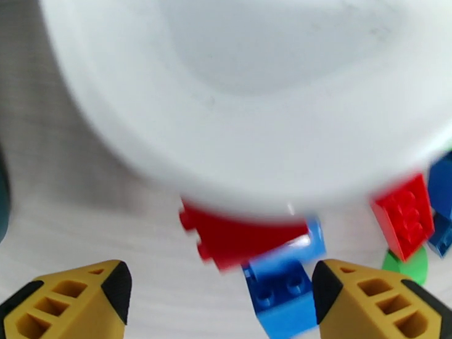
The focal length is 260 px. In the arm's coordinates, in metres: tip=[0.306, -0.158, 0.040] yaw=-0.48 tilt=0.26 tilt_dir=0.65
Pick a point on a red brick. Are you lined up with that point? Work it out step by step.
Red brick: pixel (236, 241)
Spot straight below the gripper: (218, 276)
Offset right in the picture ≈ 0.006 m
Offset up in the picture ≈ 0.016 m
Picture right, in the arm's axes = (cos(yaw), sin(yaw)) = (cos(-0.48), sin(-0.48)) = (0.887, -0.462)
Picture up, in the arm's axes = (-sin(yaw), cos(yaw)) = (0.462, 0.887)
Move = offset right × picture right + offset up × picture up = 0.006 × (0.887, -0.462) + 0.016 × (0.462, 0.887) = (0.013, 0.011) m
Goal = tip + move = (0.306, -0.158) + (0.013, 0.011) = (0.319, -0.147) m
Distance to move = √(0.013² + 0.011²) = 0.017 m
Lined up (within 0.02 m)? 0.017 < 0.02, so yes
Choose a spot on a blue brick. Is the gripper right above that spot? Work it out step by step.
Blue brick: pixel (282, 293)
Spot straight below the gripper: (218, 276)
Offset right in the picture ≈ 0.033 m
Offset up in the picture ≈ -0.021 m
Picture right, in the arm's axes = (cos(yaw), sin(yaw)) = (cos(-0.48), sin(-0.48)) = (0.887, -0.462)
Picture up, in the arm's axes = (-sin(yaw), cos(yaw)) = (0.462, 0.887)
Move = offset right × picture right + offset up × picture up = 0.033 × (0.887, -0.462) + (-0.021) × (0.462, 0.887) = (0.020, -0.034) m
Goal = tip + move = (0.306, -0.158) + (0.020, -0.034) = (0.326, -0.192) m
Distance to move = √(0.020² + (-0.034)²) = 0.039 m
Lined up (within 0.02 m)? 0.039 ≥ 0.02, so no
